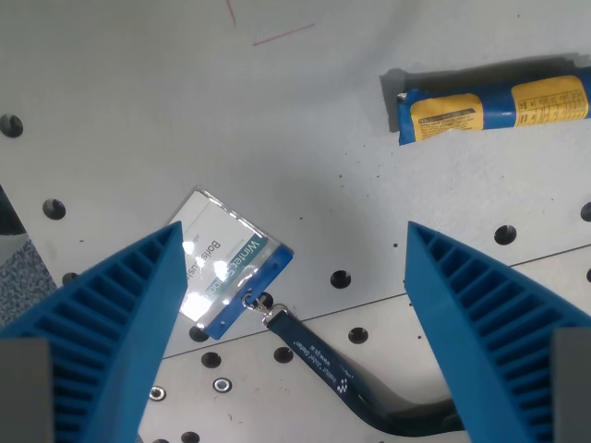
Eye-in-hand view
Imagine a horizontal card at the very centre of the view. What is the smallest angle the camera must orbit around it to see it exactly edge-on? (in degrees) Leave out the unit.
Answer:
67
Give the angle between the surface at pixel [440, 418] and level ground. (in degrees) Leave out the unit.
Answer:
77
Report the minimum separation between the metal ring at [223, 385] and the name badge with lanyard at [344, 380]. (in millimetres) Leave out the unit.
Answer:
69
